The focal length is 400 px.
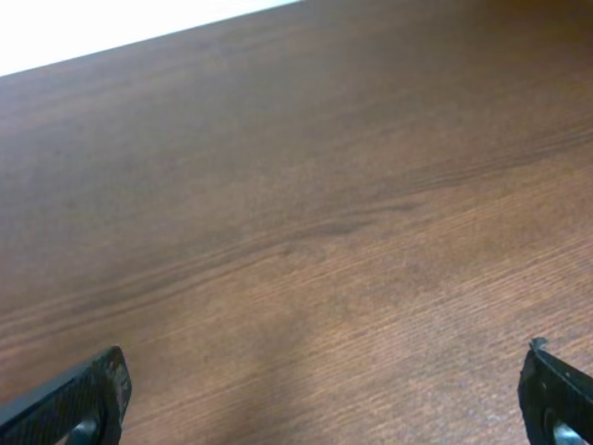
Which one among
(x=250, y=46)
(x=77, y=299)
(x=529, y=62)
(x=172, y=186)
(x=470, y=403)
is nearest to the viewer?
(x=470, y=403)

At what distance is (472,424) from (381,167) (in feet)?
0.64

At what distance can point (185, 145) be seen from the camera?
1.227ft

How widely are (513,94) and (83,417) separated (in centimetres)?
40.9

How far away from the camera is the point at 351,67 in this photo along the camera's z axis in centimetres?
43.3

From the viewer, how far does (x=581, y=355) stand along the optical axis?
204mm

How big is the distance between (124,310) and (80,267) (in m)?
0.06

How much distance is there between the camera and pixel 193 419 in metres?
0.21

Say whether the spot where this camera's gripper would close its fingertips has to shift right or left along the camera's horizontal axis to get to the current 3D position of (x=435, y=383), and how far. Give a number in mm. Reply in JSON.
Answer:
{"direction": "right", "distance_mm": 67}

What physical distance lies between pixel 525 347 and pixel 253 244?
18.1cm

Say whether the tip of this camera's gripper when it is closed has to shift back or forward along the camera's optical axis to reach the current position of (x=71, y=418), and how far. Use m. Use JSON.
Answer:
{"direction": "back", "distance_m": 0.017}

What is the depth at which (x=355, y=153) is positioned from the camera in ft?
1.10

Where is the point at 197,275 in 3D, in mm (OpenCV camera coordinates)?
(-66, 35, 275)

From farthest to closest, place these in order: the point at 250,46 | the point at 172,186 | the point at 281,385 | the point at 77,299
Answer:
the point at 250,46 > the point at 172,186 > the point at 77,299 > the point at 281,385

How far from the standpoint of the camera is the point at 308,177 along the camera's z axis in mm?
325

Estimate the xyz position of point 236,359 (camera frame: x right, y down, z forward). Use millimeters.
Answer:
(-34, 78, 232)

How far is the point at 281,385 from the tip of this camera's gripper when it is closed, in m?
0.14

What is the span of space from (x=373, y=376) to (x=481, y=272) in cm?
9.6

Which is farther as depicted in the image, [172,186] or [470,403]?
[172,186]

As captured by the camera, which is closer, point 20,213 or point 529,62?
point 20,213

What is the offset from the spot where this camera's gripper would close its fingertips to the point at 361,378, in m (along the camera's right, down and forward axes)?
(0.029, 0.050, 0.119)

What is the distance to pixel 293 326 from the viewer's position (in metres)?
0.24

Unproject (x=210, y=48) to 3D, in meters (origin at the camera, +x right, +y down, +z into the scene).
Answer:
(-0.105, -0.215, 0.502)

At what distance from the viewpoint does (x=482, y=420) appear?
0.628 ft

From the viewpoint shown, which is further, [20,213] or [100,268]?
[20,213]

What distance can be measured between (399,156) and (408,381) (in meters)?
0.18

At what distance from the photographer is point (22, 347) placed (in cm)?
25.7
